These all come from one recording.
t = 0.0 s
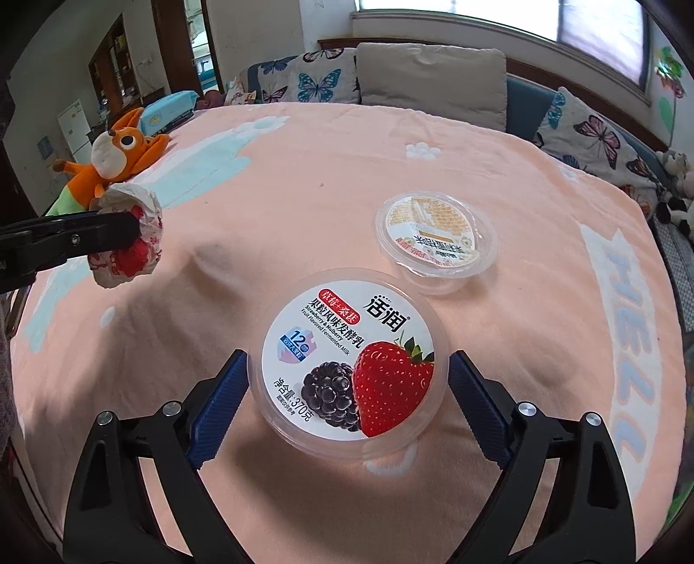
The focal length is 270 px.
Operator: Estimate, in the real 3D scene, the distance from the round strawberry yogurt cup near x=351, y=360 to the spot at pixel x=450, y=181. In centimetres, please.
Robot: around 19.1 centimetres
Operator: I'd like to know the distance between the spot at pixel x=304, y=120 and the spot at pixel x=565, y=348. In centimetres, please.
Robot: around 40.7 centimetres
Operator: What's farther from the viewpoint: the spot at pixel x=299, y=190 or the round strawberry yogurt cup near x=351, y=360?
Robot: the spot at pixel x=299, y=190
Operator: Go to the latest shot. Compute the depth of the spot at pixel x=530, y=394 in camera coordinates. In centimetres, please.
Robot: around 10.7 centimetres
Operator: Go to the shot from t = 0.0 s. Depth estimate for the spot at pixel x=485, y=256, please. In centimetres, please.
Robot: around 12.7 centimetres
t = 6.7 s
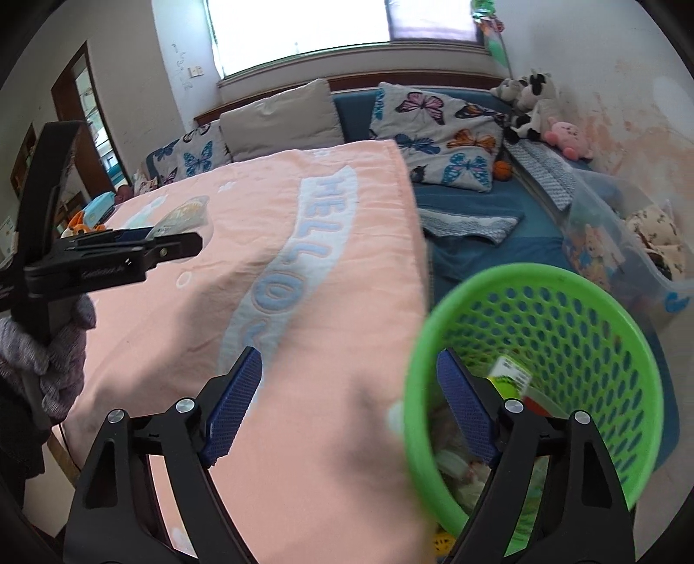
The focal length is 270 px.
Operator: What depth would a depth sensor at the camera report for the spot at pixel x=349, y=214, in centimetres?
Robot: around 33.2 centimetres
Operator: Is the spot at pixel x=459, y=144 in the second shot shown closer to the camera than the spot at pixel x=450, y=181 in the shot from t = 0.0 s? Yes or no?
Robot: no
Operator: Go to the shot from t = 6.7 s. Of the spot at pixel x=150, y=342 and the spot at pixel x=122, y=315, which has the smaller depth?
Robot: the spot at pixel x=150, y=342
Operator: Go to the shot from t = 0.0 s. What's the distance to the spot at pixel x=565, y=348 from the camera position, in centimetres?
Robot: around 11.8 centimetres
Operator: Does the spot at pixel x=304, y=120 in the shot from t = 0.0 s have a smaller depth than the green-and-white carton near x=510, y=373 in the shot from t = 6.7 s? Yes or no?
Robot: no
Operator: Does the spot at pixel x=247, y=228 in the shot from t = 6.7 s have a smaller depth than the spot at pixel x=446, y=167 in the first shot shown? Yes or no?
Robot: no
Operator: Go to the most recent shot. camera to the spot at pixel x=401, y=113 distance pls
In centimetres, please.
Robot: around 96.5 centimetres
